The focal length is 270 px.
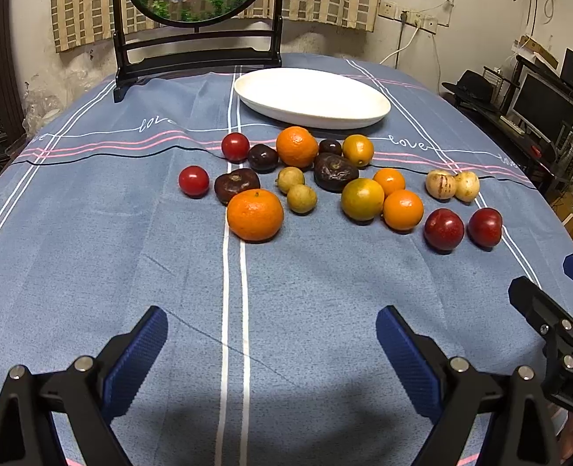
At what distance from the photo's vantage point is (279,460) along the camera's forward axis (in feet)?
0.357

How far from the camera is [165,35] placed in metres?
0.835

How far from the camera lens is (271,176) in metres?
0.277

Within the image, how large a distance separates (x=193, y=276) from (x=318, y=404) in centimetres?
12.2

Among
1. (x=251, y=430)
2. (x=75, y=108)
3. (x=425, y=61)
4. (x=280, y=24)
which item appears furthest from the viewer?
(x=425, y=61)

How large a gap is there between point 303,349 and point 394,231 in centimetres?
14.3

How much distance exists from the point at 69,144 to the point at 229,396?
1.322 feet

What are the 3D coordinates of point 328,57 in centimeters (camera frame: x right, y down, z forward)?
(12.5, -48.5, 63.4)

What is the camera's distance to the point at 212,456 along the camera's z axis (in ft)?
0.348

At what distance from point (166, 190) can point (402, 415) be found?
271mm

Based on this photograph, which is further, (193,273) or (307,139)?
(307,139)

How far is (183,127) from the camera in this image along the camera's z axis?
335mm

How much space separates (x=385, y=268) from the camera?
205 mm

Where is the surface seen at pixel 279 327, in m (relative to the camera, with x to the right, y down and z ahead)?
(-0.004, 0.061, 0.167)

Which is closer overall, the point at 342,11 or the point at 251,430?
the point at 251,430

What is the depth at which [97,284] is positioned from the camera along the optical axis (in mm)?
169

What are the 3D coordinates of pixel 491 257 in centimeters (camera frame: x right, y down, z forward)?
(21.7, 2.6, 22.4)

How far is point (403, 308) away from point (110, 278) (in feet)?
0.726

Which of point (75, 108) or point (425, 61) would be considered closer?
point (75, 108)

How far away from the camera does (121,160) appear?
0.273 metres

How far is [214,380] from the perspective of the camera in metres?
0.139

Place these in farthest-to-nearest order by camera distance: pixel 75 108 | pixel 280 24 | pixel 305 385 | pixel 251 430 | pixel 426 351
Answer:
pixel 280 24 > pixel 75 108 > pixel 305 385 > pixel 251 430 > pixel 426 351

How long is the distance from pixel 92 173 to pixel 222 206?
17.8 cm
